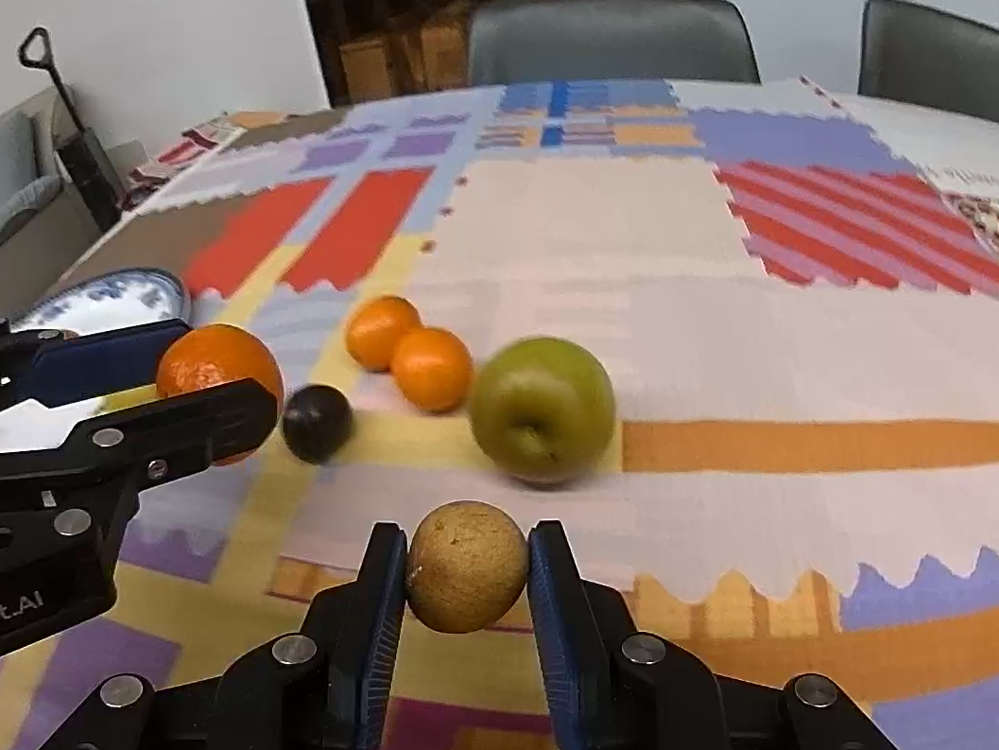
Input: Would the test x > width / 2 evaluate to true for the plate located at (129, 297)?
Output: No.
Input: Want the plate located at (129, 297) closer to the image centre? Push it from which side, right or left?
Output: Left.
